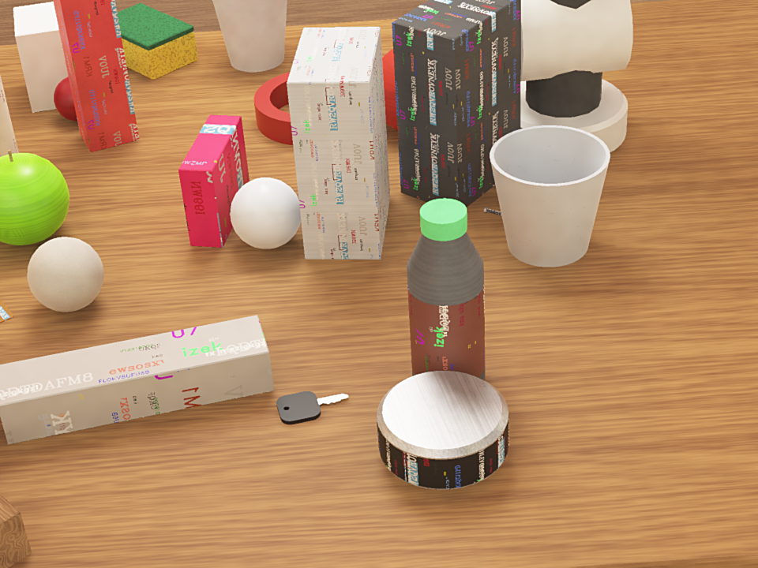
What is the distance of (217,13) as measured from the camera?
1.349 m

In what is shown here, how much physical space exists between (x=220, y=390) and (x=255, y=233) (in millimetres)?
170

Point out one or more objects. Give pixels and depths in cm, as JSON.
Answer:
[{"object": "box", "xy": [455, 94], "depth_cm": 107.7}, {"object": "key", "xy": [304, 406], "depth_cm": 95.0}]

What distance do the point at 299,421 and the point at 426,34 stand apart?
324 millimetres

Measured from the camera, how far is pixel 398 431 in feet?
2.876

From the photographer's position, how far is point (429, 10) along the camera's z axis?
3.591 feet

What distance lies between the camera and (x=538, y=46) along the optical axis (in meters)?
1.138

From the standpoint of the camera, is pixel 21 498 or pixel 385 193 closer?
pixel 21 498

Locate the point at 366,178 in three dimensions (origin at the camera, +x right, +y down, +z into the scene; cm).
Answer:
(-0.9, -8.0, 105.1)

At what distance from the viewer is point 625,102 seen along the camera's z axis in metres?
1.212

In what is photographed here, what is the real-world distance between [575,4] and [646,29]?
11.44 inches

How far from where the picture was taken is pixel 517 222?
105.5 centimetres

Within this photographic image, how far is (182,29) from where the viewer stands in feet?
4.498

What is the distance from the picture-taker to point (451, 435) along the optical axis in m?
0.870

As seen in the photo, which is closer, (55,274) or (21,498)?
(21,498)

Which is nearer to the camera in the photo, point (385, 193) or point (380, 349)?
point (380, 349)

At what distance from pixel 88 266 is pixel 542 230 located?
1.120 ft

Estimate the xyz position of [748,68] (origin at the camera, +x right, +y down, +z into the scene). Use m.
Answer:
(0.352, -0.206, 1.322)
